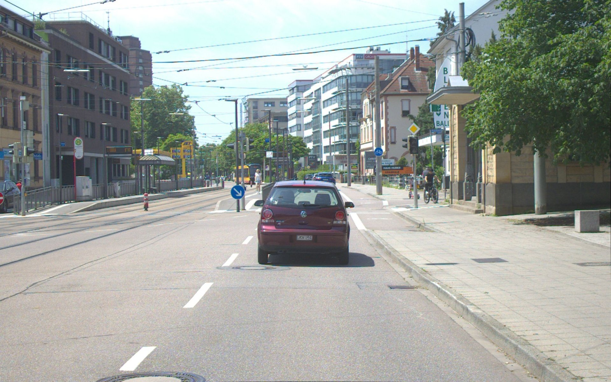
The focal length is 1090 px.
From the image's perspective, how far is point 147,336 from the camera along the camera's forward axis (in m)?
10.4

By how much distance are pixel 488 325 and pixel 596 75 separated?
17225mm

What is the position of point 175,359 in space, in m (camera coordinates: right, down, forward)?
(-1.06, 1.43, 9.09)

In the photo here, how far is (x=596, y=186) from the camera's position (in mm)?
35084

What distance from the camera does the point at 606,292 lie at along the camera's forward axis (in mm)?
13076

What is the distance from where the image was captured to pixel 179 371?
8697 millimetres

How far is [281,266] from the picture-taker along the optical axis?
18.8m

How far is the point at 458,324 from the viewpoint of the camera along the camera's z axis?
11.6 m

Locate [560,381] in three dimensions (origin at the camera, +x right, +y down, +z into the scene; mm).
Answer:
(1855, 1391, 7858)

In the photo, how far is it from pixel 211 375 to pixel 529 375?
247cm

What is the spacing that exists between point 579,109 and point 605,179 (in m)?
7.03

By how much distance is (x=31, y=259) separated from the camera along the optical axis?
71.8 ft

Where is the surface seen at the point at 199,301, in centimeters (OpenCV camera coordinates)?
(-128, 140, 1346)

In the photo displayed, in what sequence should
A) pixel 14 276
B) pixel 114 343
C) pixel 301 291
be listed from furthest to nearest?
pixel 14 276, pixel 301 291, pixel 114 343

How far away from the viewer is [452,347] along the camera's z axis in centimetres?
990

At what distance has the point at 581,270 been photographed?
1611cm

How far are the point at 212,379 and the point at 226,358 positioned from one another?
2.84 feet

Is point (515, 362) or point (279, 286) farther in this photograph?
point (279, 286)

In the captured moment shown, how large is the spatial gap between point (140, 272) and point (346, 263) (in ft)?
12.5

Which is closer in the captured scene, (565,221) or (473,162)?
(565,221)

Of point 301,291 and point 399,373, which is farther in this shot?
point 301,291

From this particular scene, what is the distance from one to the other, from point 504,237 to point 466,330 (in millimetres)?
13913

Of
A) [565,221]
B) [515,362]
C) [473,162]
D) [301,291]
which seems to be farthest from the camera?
[473,162]
